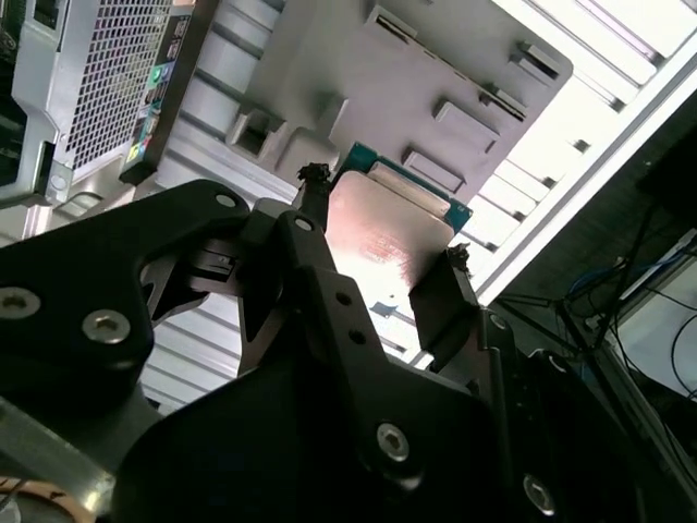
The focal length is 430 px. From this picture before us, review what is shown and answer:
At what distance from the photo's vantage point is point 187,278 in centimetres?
10.1

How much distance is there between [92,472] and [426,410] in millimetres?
52

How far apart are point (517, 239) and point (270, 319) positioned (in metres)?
0.37

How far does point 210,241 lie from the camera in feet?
0.32

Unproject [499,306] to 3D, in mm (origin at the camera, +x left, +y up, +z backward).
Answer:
(-483, -149, -1366)

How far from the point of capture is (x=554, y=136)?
369 millimetres

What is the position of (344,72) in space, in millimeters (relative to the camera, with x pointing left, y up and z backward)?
(1, 151, -347)

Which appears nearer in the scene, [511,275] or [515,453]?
[515,453]

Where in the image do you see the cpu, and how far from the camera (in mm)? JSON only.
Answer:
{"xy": [383, 231], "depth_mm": 144}

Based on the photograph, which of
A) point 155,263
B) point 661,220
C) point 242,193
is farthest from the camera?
point 661,220

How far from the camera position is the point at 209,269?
0.10m

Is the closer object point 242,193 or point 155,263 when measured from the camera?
point 155,263

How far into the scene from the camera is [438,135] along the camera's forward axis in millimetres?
367

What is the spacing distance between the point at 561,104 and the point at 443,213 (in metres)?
0.27

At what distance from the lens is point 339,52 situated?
34.0 centimetres

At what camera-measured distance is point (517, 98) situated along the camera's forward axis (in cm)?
34.8

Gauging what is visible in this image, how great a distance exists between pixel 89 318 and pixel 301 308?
3.7 cm

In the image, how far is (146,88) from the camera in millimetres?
315
